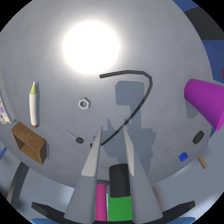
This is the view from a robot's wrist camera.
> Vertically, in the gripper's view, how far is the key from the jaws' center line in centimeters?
6.4 down
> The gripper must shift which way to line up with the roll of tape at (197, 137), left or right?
right
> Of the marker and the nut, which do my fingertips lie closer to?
nut
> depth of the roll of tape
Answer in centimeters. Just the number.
20.1
